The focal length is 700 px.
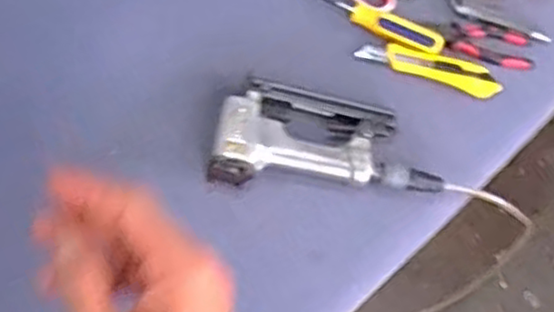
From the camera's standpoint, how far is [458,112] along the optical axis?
82.7cm

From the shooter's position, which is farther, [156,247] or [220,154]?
[220,154]

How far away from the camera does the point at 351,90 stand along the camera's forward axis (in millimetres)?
816

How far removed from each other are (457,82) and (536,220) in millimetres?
924

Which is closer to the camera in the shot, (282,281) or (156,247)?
(156,247)

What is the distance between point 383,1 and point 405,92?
0.14 meters

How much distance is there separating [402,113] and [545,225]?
1.00 meters

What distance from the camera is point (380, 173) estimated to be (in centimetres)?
76.6

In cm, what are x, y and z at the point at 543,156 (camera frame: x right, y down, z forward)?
(65.2, 0.1, 171.6)

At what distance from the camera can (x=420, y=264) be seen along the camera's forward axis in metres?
1.53

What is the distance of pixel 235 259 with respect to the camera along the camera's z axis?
743 mm

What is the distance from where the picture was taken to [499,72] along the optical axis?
86.5 centimetres

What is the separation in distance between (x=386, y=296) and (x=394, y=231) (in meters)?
0.83

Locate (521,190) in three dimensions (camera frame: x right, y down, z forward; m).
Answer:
(0.588, 0.084, 1.683)

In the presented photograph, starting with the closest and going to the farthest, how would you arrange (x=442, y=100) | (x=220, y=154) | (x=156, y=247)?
(x=156, y=247)
(x=220, y=154)
(x=442, y=100)

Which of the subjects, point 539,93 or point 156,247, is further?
point 539,93

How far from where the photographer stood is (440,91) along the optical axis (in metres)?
0.84

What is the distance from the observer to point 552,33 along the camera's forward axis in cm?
91.5

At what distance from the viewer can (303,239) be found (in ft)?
2.45

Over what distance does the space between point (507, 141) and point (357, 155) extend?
0.675ft

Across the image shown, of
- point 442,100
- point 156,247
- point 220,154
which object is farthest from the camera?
point 442,100

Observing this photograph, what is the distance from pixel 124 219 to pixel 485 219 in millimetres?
1317

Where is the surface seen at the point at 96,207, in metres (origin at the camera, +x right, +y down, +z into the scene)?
(-0.083, 0.024, 0.321)
